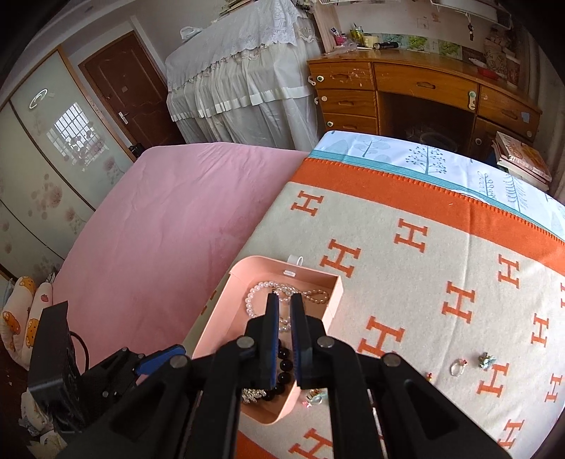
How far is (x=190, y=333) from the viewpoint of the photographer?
0.291m

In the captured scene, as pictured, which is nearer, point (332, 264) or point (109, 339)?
point (332, 264)

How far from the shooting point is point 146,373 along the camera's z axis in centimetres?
15.3

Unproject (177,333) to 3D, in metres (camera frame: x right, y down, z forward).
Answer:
(-0.252, 0.213, 0.438)

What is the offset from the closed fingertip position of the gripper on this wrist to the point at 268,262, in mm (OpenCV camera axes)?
(-19, -13, 133)

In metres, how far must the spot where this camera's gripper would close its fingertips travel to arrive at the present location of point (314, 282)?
0.138

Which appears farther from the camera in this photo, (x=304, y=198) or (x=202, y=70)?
(x=202, y=70)

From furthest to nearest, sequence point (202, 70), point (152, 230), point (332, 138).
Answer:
point (202, 70)
point (152, 230)
point (332, 138)

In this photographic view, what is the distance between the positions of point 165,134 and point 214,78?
185.6cm

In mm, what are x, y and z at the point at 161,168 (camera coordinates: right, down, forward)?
(-667, -413, 1002)

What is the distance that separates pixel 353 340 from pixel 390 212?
0.624 ft

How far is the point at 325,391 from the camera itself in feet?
0.641

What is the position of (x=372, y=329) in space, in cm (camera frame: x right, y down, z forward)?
(10.2, 9.8, 21.8)

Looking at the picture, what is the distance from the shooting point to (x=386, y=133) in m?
1.000

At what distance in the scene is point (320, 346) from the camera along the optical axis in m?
0.074

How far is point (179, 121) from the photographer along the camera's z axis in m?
1.715

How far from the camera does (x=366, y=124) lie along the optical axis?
0.967 m

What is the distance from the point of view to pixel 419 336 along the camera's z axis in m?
0.193

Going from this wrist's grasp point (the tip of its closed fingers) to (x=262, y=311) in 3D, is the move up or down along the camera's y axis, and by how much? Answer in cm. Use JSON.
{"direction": "down", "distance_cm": 5.3}

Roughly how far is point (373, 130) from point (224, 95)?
38.02 inches

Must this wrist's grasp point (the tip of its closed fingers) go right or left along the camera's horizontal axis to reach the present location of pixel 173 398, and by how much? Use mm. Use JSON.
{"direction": "left", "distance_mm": 33}

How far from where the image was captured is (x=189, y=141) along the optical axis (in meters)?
1.918

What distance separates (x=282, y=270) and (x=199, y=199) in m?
0.544

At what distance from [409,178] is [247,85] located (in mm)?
1162

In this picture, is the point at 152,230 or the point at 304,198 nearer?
the point at 304,198

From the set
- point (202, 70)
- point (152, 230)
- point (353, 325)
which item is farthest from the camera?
point (202, 70)

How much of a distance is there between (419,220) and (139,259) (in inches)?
31.65
